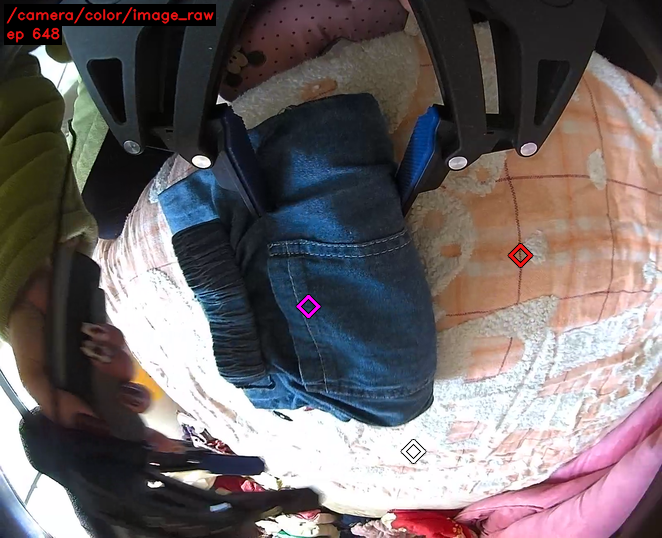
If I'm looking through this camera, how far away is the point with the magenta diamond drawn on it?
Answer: About 126 millimetres from the camera.
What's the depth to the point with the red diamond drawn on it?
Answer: 114 millimetres from the camera.
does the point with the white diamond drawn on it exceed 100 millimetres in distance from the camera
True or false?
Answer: True
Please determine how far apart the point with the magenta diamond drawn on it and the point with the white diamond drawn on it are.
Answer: ~274 millimetres
